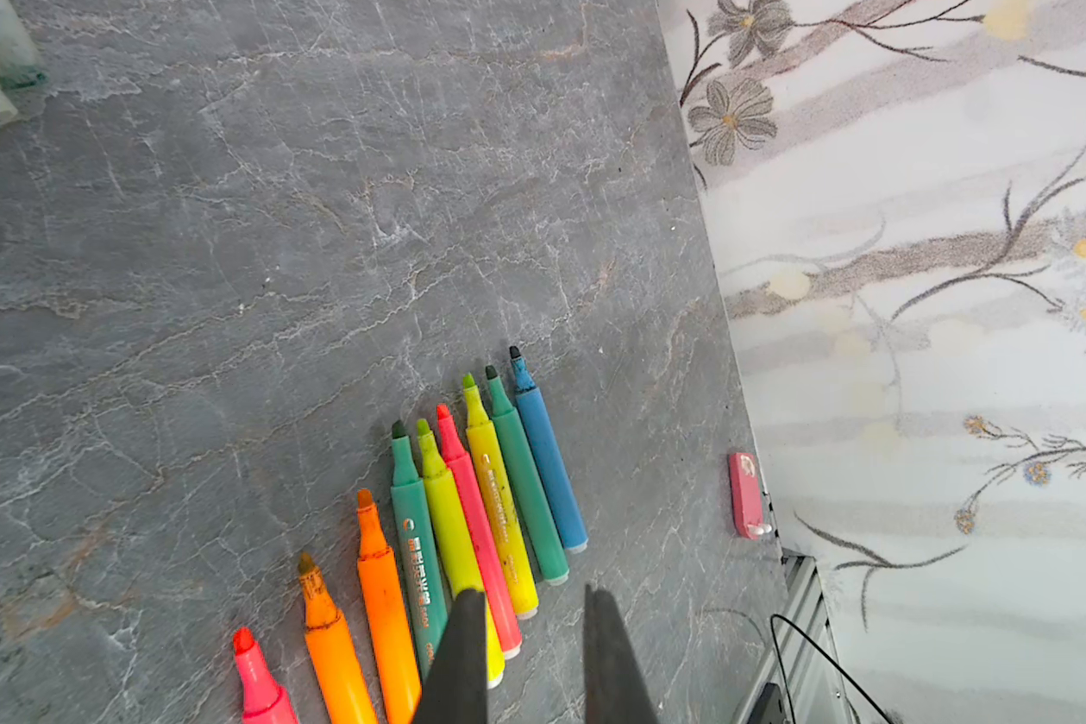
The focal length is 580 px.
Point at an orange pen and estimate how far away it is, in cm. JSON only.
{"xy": [331, 648], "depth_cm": 21.7}
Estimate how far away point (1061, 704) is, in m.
0.59
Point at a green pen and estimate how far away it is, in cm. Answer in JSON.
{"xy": [510, 429], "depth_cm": 31.7}
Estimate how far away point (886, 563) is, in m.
0.67
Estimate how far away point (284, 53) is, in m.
0.27
